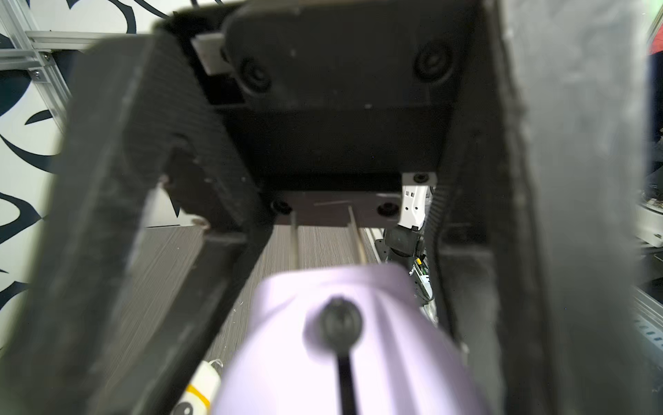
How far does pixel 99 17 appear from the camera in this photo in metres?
0.513

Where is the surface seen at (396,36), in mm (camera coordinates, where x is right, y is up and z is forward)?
(13, 33, 50)

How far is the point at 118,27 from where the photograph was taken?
1.725ft

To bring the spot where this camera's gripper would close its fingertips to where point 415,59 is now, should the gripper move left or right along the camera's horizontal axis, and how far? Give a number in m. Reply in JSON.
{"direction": "right", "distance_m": 0.018}

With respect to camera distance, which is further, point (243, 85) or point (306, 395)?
point (243, 85)

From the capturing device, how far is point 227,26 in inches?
2.08

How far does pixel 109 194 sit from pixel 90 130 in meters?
0.013

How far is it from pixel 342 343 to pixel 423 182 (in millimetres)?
67

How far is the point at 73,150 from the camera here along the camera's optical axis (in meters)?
0.042

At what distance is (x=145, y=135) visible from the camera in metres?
0.046

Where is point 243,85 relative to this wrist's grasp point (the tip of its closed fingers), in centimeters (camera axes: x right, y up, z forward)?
(-2.4, 7.8, -3.6)

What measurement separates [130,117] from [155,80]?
0.010 m

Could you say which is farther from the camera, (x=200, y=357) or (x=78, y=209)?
(x=200, y=357)

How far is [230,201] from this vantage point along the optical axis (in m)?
0.075

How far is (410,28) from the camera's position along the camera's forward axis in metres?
0.049

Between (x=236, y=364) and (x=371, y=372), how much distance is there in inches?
1.14

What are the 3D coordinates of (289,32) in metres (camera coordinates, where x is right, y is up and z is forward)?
(-0.011, 0.035, 0.052)

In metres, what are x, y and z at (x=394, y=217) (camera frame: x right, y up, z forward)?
(0.022, -0.007, 0.092)

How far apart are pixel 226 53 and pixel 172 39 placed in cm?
1.2

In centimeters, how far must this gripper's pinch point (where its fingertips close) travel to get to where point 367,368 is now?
6.8

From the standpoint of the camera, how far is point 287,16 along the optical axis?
0.050m

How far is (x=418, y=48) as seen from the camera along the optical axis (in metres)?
0.051

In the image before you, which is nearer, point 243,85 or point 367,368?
point 367,368
